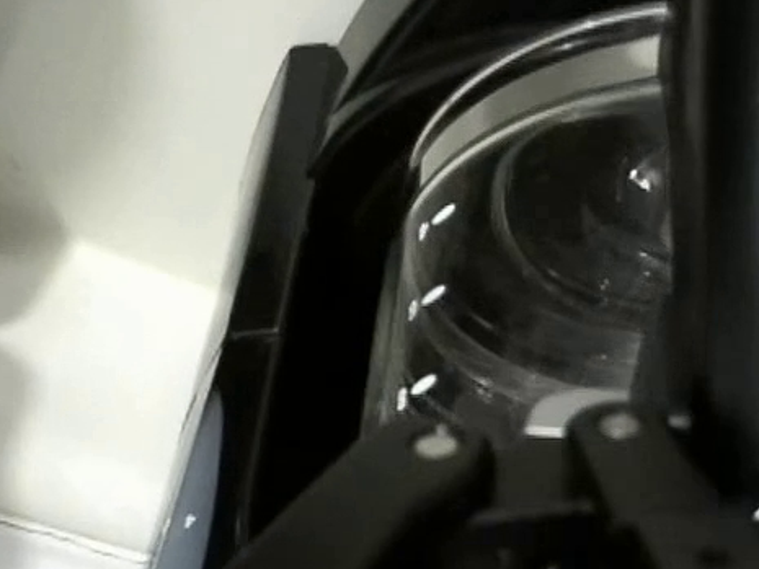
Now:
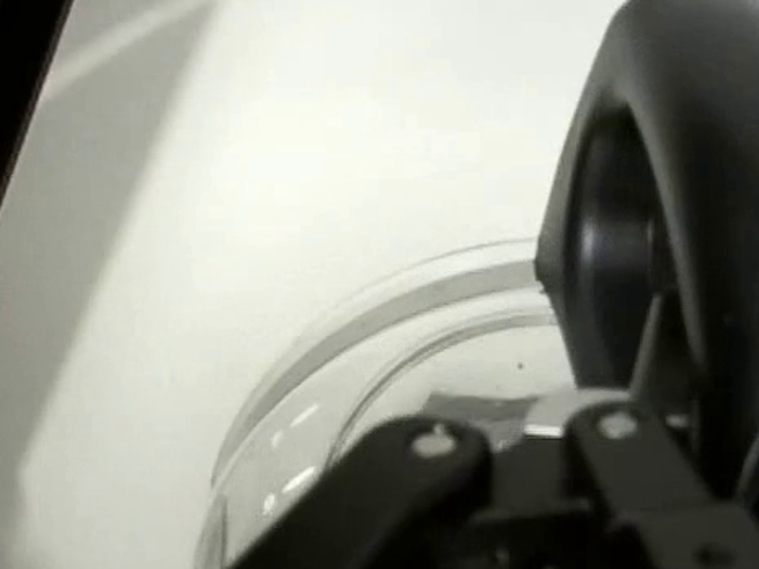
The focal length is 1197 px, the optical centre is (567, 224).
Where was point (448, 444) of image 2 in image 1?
on the gripper
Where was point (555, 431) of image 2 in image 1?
on the gripper
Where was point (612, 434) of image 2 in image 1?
on the gripper
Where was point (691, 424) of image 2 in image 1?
on the gripper
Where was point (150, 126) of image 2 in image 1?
out of view
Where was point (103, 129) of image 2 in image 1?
out of view
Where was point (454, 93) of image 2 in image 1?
out of view
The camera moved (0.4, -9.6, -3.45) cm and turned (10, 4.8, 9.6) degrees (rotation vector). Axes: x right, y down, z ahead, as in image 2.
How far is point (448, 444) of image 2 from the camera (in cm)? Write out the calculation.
Same point in image 1: it moves with the camera, so can't triangulate
Depth ≈ 11.9 cm
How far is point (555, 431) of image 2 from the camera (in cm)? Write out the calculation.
Same point in image 1: it moves with the camera, so can't triangulate
Depth ≈ 13.4 cm
